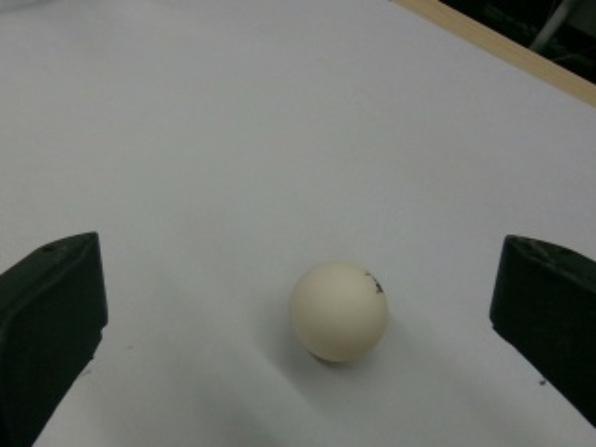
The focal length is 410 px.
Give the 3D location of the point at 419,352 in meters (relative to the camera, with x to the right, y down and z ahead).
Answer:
(0.053, 0.057, 0.183)

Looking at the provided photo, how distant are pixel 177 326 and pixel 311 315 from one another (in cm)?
5.8

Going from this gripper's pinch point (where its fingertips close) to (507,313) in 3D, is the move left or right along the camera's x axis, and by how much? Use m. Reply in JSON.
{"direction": "right", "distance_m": 0.046}

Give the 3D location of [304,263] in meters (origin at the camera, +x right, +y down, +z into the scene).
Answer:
(0.003, 0.019, 0.199)

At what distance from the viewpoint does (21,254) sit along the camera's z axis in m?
0.172

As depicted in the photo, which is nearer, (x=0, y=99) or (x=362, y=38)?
(x=0, y=99)

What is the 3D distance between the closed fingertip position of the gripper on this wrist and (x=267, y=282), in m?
0.080

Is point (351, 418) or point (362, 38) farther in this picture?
point (362, 38)

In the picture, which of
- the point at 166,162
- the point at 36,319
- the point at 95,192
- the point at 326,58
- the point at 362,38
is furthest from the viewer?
the point at 362,38

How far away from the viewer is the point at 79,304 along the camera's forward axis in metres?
0.075

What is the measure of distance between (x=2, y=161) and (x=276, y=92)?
0.168 m

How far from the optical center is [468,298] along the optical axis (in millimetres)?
205

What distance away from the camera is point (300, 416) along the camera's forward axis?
0.158 metres

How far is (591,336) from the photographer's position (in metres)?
0.074

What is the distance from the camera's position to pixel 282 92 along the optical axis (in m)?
0.275

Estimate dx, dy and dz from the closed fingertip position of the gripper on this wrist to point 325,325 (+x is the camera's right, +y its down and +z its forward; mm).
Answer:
(11, 32, 40)

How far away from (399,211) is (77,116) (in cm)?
19.4

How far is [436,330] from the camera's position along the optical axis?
19.1 cm

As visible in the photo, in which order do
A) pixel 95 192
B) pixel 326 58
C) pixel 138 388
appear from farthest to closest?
pixel 326 58 > pixel 95 192 > pixel 138 388

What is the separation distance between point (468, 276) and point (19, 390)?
0.660ft

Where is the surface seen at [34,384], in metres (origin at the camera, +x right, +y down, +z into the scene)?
(-0.042, 0.026, 0.061)

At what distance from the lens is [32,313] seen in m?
0.060

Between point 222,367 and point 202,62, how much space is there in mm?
211

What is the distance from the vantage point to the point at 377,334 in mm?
158

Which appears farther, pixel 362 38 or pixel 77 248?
pixel 362 38

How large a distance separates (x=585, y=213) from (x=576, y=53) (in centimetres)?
161.9

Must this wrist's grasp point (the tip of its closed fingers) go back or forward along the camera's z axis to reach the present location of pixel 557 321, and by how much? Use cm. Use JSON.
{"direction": "back", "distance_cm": 3.3}
